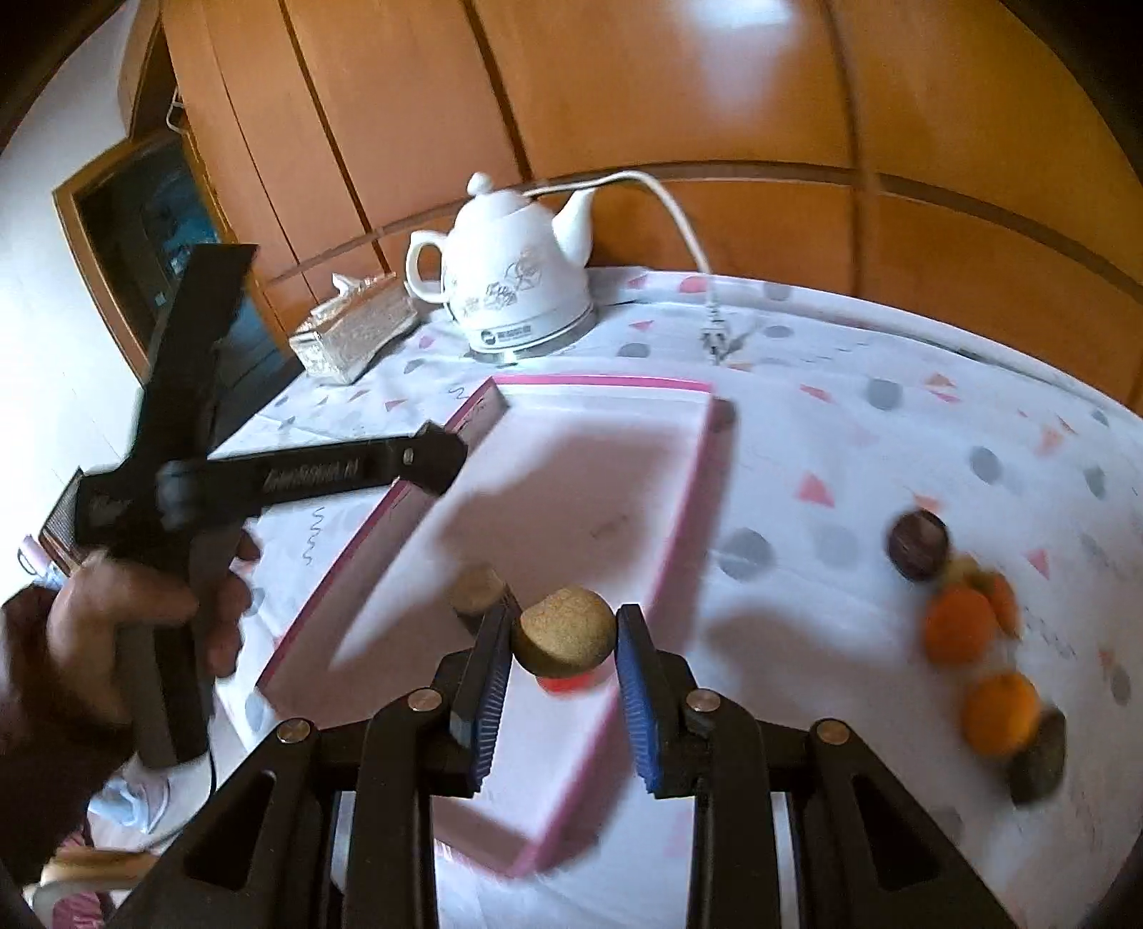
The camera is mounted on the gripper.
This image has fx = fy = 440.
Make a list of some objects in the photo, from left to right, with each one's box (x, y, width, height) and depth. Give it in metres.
- white pink tray: [258, 375, 455, 500], 0.284 m
- tissue box: [289, 274, 128, 110], 0.514 m
- white electric kettle: [406, 172, 189, 188], 0.375 m
- brown cylindrical object: [449, 563, 71, 73], 0.216 m
- red round object: [536, 672, 61, 23], 0.192 m
- dark purple fruit: [887, 510, 63, 72], 0.174 m

